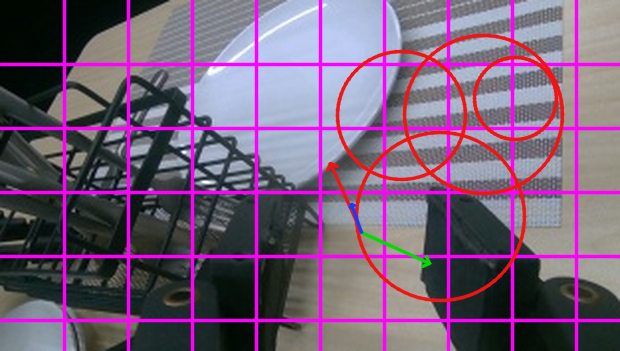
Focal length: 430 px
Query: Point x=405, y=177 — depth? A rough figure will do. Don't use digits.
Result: Two hundred fifty-one millimetres.
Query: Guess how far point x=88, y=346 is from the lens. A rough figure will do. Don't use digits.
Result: Three hundred thirty millimetres.
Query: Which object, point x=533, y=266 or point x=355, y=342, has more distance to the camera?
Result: Point x=355, y=342.
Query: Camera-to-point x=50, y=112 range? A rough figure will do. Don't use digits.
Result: Six hundred thirty-one millimetres.
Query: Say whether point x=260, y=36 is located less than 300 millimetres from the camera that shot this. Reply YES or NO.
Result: NO.
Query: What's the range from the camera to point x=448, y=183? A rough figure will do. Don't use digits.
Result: Two hundred thirty-five millimetres.
